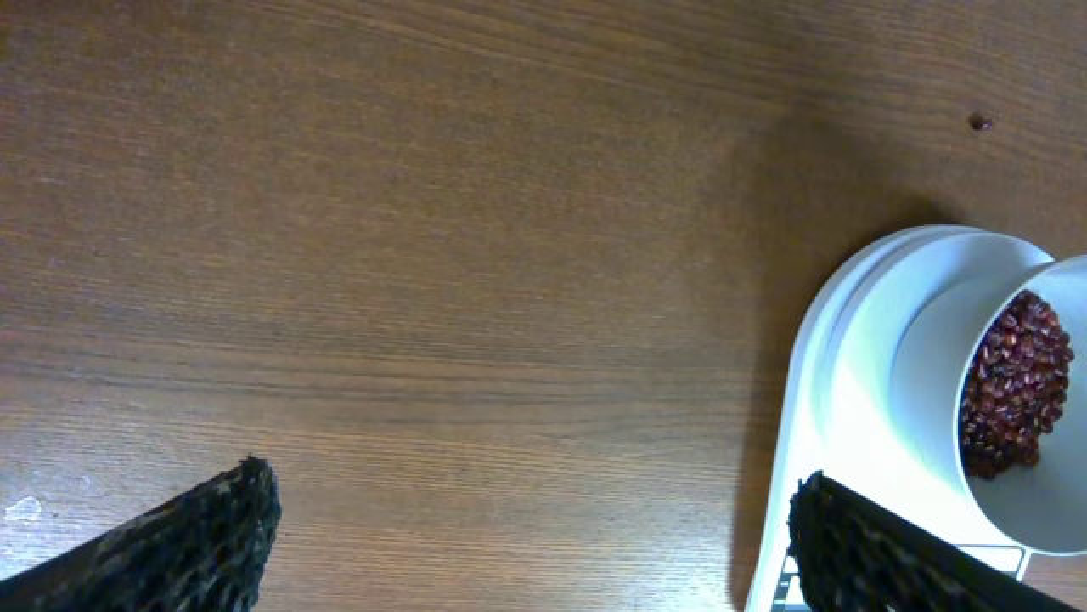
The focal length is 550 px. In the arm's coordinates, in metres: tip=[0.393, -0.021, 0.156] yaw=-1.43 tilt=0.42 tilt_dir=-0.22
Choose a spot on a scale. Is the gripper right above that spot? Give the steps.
Scale: at (839, 439)
Spot straight below the gripper: (487, 355)
Gap right in the image ≈ 0.163 m
Gap up in the image ≈ -0.037 m
Image right, in the arm's axes = (cos(yaw), sin(yaw)) = (cos(-1.43), sin(-1.43)) = (0.140, -0.990)
Image up, in the arm's axes = (-sin(yaw), cos(yaw)) = (0.990, 0.140)
Move = gap right * image right + gap up * image up = 0.163 * (0.140, -0.990) + (-0.037) * (0.990, 0.140) = (-0.014, -0.167) m
New position = tip + move = (0.393, -0.021) + (-0.014, -0.167) = (0.379, -0.188) m
Length of the move = sqrt((-0.014)^2 + (-0.167)^2) = 0.168 m
Lined up (within 0.02 m)? 0.168 >= 0.02, so no
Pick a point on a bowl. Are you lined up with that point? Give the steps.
Bowl: at (1031, 502)
Spot straight below the gripper: (487, 355)
Gap right in the image ≈ 0.239 m
Gap up in the image ≈ -0.061 m
Image right, in the arm's axes = (cos(yaw), sin(yaw)) = (cos(-1.43), sin(-1.43)) = (0.140, -0.990)
Image up, in the arm's axes = (-sin(yaw), cos(yaw)) = (0.990, 0.140)
Move = gap right * image right + gap up * image up = 0.239 * (0.140, -0.990) + (-0.061) * (0.990, 0.140) = (-0.027, -0.245) m
New position = tip + move = (0.393, -0.021) + (-0.027, -0.245) = (0.366, -0.266) m
Length of the move = sqrt((-0.027)^2 + (-0.245)^2) = 0.246 m
Lined up (within 0.02 m)? 0.246 >= 0.02, so no
